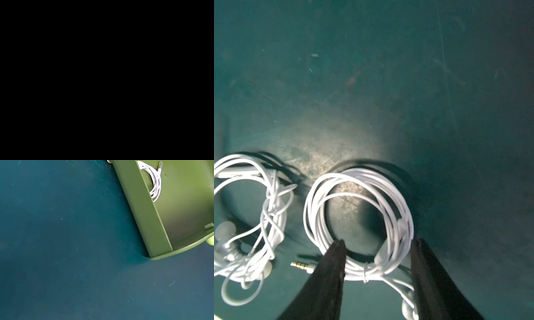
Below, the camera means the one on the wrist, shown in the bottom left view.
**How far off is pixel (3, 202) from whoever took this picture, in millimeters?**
202 millimeters

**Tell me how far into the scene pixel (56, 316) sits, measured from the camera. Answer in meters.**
0.203 meters

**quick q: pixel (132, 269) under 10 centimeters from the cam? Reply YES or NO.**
NO

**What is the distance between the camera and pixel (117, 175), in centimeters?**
25.9 centimeters

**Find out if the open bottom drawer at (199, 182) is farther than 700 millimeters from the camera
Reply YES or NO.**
NO

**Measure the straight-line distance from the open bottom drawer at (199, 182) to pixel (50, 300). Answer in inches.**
10.8 inches

